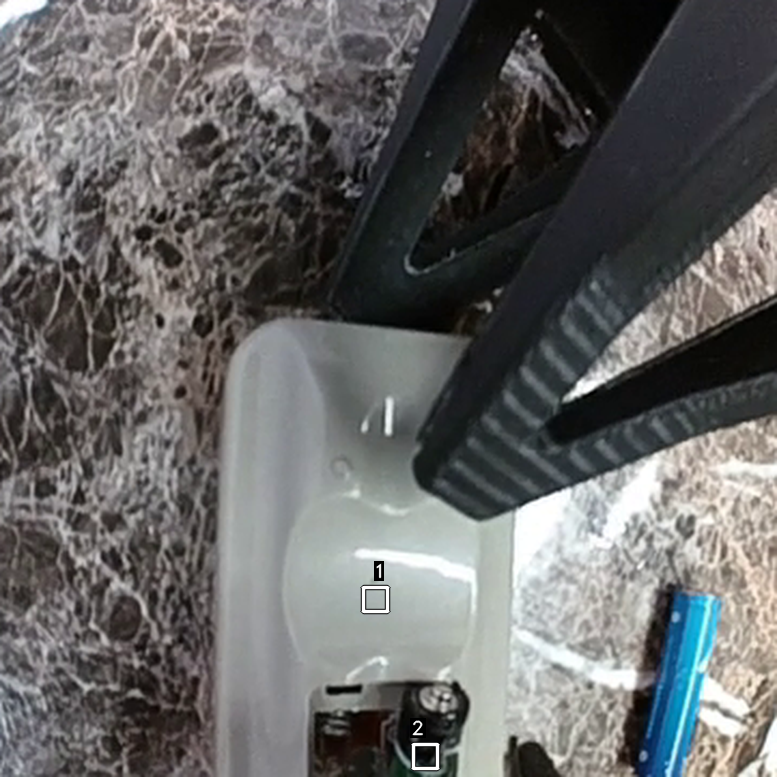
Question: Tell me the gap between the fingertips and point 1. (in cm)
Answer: 2.7 cm

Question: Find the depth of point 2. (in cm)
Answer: 9.5 cm

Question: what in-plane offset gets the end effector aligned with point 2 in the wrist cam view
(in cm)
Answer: left 0.3 cm; up 0.0 cm

